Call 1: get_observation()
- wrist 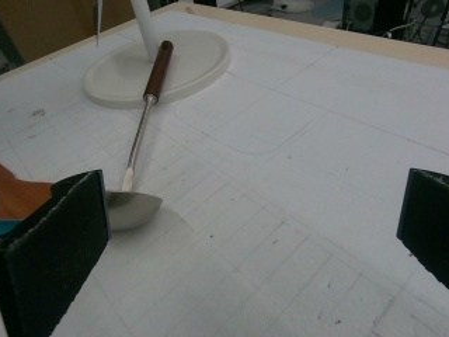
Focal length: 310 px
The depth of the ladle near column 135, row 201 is 7.5 inches.
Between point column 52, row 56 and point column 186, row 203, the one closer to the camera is point column 186, row 203.
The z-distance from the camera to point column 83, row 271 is 3.0 inches.
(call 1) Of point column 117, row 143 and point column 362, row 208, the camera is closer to point column 362, row 208.
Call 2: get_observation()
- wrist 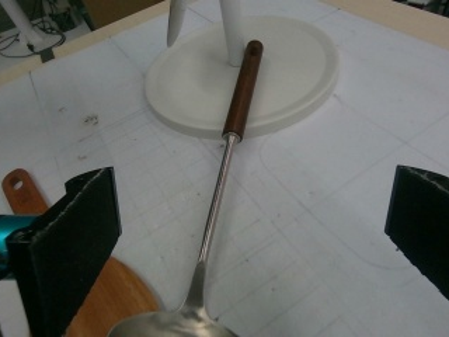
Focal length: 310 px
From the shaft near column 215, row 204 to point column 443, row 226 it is 5.9 inches.
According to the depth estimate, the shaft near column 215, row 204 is 8.4 inches from the camera.
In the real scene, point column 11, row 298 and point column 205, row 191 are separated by 6.2 inches, point to point.
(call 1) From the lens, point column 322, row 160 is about 10.0 inches away.
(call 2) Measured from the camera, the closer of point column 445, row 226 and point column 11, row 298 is point column 445, row 226.
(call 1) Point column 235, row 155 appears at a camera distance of 10.8 inches.
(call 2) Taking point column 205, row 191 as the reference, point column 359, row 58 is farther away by 3.1 inches.
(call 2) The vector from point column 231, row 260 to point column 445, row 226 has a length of 5.7 inches.
